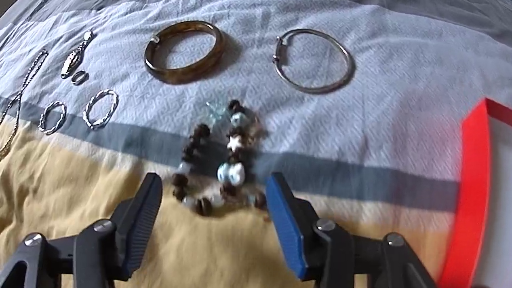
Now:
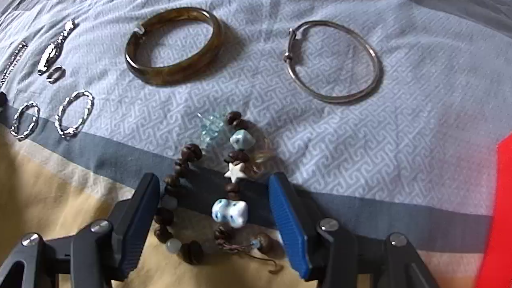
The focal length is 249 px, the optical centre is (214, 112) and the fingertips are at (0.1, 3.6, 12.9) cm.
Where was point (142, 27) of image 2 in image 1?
[157, 37]
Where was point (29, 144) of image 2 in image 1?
[58, 136]
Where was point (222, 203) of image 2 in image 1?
[225, 166]
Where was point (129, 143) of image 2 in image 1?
[152, 127]
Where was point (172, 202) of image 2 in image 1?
[187, 169]
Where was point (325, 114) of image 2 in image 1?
[305, 101]
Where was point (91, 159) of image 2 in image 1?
[119, 143]
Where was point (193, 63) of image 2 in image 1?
[201, 65]
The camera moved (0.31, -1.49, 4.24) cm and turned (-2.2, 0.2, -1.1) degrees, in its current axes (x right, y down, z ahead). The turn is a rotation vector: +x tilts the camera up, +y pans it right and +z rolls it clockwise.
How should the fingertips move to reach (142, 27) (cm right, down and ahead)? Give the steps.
Same point in image 1: (157, 37)
Lens distortion: too large to triangulate
Depth by eye ≈ 18.7 cm
Right of the camera ≈ -5.9 cm
Down from the camera ≈ -6.9 cm
Offset = (right, down, depth) − fingertips = (-5.9, -6.9, 18.7) − (0.1, 3.6, 12.9) = (-6.0, -10.5, 5.8) cm
Would the fingertips close on that exact spot? no
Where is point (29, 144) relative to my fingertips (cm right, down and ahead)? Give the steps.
Same point in image 1: (58, 136)
Lens distortion: too large to triangulate
Depth by eye ≈ 16.8 cm
Right of the camera ≈ -15.8 cm
Down from the camera ≈ 2.7 cm
Offset = (right, down, depth) − fingertips = (-15.8, 2.7, 16.8) − (0.1, 3.6, 12.9) = (-15.9, -0.9, 3.9) cm
Would the fingertips close on that exact spot? no
